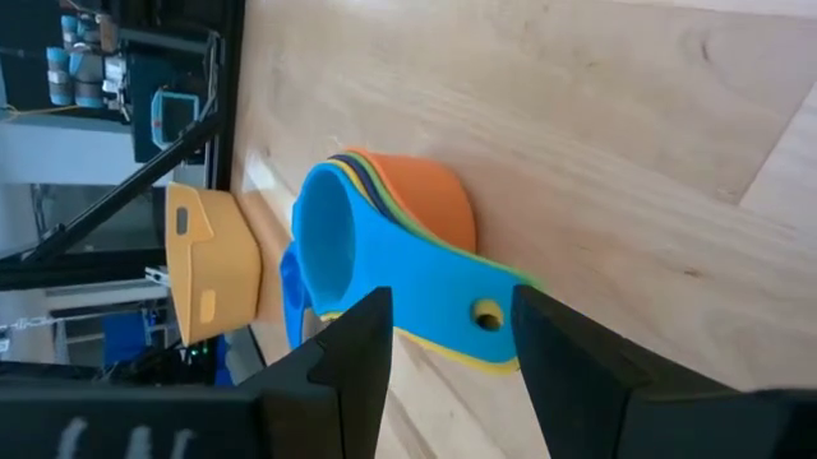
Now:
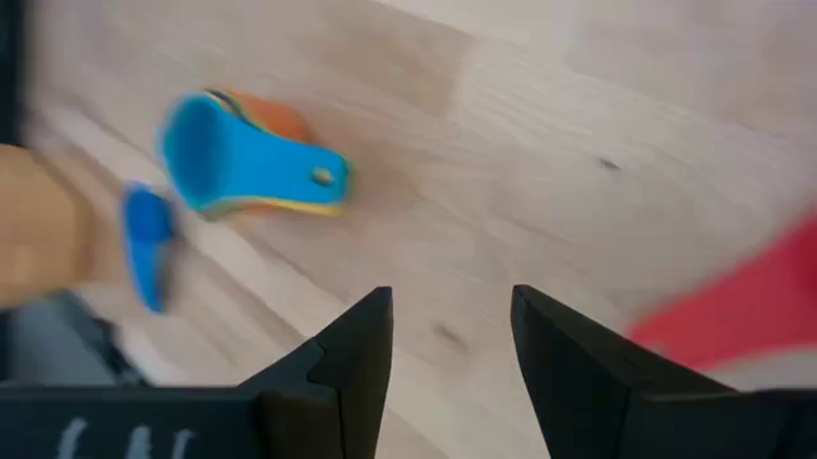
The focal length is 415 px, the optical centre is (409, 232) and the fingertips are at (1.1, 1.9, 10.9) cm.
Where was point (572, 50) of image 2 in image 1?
out of view
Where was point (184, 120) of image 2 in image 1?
[313, 194]
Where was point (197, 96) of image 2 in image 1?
[325, 166]
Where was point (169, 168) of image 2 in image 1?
[299, 250]
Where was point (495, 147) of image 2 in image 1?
out of view
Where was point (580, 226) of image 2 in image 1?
out of view
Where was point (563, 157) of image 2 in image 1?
out of view
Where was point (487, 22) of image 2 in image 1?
out of view
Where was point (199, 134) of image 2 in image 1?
[329, 213]
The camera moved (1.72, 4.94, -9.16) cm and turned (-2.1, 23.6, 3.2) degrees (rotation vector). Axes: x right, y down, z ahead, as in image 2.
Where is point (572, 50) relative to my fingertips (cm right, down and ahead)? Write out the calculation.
Match in image 1: out of view, so can't triangulate
Depth: about 19.9 cm
Right of the camera = (x - centre x) * depth / focal length = (572 - 409) * 19.9 / 415 = 7.8 cm
Down from the camera = (y - centre y) * depth / focal length = (50 - 232) * 19.9 / 415 = -8.7 cm
From the fingertips = (right, down, depth) - fingertips = (7.8, -8.7, 19.9) - (1.1, 1.9, 10.9) = (6.7, -10.6, 9.0) cm
Would the fingertips close on that exact spot? no
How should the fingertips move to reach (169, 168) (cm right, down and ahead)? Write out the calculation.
Match in image 1: (299, 250)
Lens distortion: small
With the camera's turn undone = (299, 250) rotated by (2.1, -23.6, -3.2) degrees = (81, 250)
Shift in x = 81 - 169 = -88 px
Pixels from centre = 81 - 409 = -328 px
Depth = (focal length * move right - pixels from centre * move ahead) / shift = (415 * 1.72 - (-328) * (-9.16)) / (-88) = (713.8 - 3004.48) / (-88) = -2290.68 / (-88) = 26.0 cm
Right of the camera: about -15.2 cm
Down from the camera: about -4.0 cm
From the fingertips = (right, down, depth) - fingertips = (-15.2, -4.0, 26.0) - (1.1, 1.9, 10.9) = (-16.3, -5.9, 15.1) cm
Would the fingertips close on that exact spot? no
